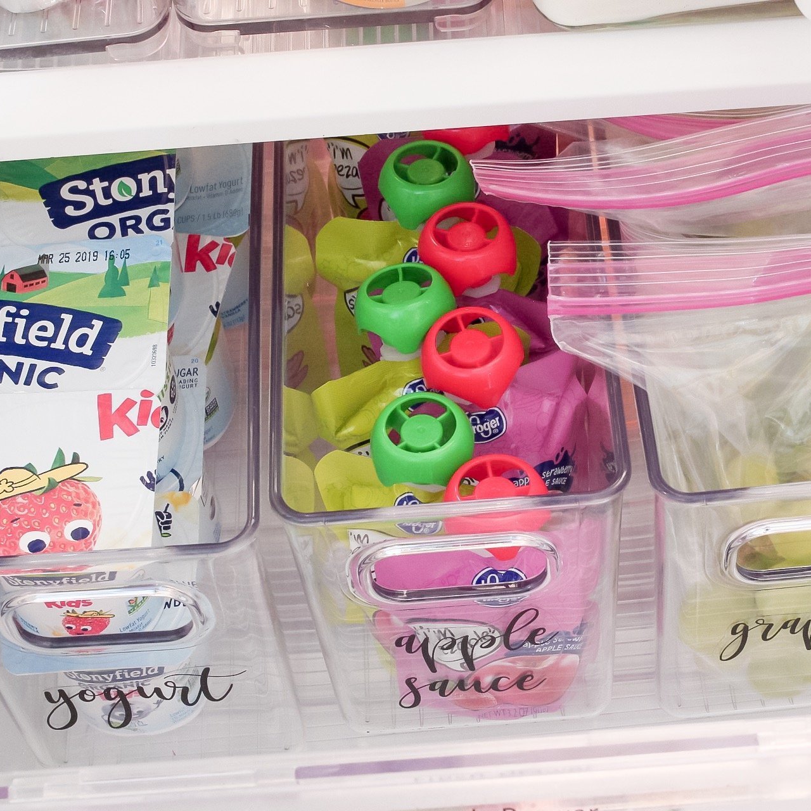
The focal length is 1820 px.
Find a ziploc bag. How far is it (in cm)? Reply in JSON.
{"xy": [808, 169], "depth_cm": 57.2}
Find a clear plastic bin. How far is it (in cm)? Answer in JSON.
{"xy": [116, 590], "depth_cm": 56.9}
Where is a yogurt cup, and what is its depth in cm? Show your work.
Position in the image: (137, 698)
Edges: (66, 690), (205, 702)
Size in pixels = √((205 − 66)² + (702 − 690)²) = 140 px
Physical size ≈ 4.7 cm
Depth = focal length × physical size ÷ size in pixels = 1820 × 4.7 ÷ 140 = 61.1 cm
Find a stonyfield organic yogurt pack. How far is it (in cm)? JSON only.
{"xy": [51, 474], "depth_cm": 56.7}
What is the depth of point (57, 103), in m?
0.52
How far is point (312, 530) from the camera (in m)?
0.56
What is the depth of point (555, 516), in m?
0.56
